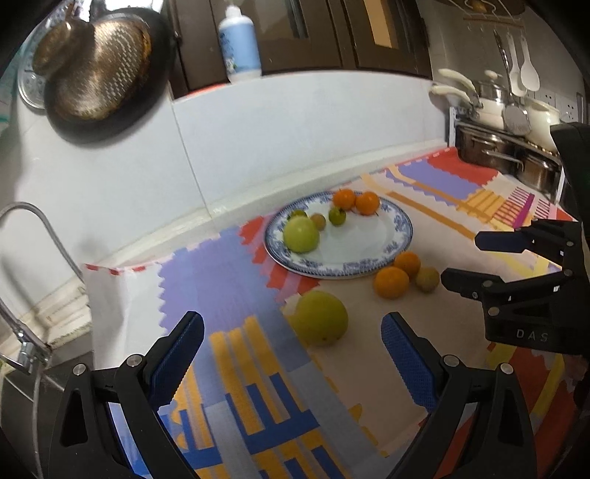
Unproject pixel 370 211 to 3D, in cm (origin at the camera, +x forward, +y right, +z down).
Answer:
(34.0, 12.4, -6.2)

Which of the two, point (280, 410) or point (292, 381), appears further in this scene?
point (292, 381)

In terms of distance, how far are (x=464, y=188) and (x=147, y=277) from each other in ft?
2.137

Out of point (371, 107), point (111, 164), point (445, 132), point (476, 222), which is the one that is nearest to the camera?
point (111, 164)

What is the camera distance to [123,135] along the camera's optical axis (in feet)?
0.769

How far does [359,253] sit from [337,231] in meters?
0.061

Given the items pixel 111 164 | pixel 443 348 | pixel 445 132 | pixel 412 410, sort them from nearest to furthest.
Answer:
pixel 412 410 → pixel 443 348 → pixel 111 164 → pixel 445 132

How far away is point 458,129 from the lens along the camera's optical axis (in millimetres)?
470

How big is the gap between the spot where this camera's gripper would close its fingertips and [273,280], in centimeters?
15.0

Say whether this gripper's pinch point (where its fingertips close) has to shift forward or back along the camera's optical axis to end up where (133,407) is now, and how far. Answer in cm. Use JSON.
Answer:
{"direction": "back", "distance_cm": 8.9}

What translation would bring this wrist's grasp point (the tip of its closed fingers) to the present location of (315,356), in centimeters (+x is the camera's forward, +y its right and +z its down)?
(5.9, 2.2, 6.2)

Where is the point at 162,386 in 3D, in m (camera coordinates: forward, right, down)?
(0.062, -0.048, 0.050)

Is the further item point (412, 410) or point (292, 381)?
point (292, 381)

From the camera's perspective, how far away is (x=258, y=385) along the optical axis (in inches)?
6.87

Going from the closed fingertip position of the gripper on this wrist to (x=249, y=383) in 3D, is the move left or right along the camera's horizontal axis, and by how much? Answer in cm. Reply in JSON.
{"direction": "left", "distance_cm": 3.9}

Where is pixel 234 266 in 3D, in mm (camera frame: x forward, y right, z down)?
(313, -82, 23)

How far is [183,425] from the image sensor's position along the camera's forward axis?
144mm

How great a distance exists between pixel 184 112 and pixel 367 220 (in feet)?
1.085

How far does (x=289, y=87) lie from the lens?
1.024 feet

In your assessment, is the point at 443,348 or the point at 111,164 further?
the point at 111,164

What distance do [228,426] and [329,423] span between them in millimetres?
85

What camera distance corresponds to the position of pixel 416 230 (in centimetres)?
30.2

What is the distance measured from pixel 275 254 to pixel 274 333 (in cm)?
11.1

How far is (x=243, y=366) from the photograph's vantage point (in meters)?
0.193

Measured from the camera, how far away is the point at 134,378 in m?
0.054

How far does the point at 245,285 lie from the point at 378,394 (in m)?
0.200

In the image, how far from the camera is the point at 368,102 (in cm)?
38.5
